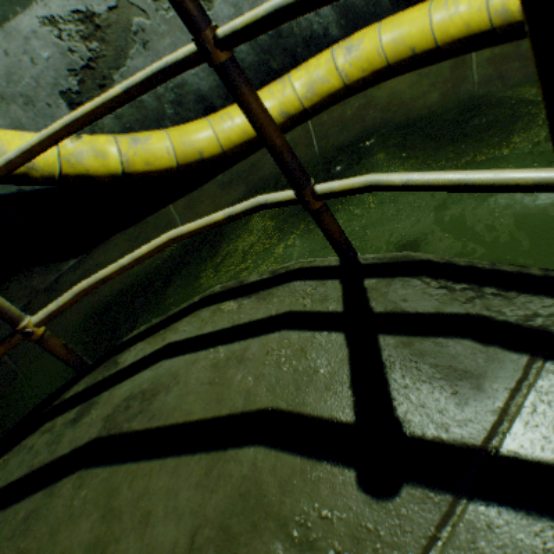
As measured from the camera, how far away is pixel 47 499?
4.70 feet

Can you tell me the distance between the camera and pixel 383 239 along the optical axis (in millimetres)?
3035

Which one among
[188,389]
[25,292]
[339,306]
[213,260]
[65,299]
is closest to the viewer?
[339,306]

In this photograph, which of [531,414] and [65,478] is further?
[65,478]

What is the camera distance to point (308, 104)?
4157mm

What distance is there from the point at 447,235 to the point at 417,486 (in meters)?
2.15

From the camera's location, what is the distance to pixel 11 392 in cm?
412

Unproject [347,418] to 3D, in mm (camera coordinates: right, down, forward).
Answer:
(165, 318, 1009)

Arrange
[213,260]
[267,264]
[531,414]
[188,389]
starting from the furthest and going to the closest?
1. [213,260]
2. [267,264]
3. [188,389]
4. [531,414]

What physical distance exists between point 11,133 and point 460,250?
11.2 feet

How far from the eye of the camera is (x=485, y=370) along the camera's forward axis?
887 millimetres

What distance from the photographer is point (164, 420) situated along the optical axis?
1.38m

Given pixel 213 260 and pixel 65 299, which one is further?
pixel 213 260

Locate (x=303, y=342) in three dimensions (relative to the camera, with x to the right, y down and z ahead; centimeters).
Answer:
(8, 18, 127)

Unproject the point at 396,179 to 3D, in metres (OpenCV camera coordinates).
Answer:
(0.30, -0.24, 1.06)

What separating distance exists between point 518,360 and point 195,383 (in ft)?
3.06

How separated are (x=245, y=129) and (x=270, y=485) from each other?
12.4 feet

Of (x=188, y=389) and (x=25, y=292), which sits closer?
(x=188, y=389)

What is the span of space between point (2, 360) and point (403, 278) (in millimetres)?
4228

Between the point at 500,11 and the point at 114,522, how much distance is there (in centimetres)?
373

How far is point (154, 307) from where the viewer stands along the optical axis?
154 inches

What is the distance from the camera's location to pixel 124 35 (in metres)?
4.16

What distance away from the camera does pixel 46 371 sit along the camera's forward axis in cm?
409
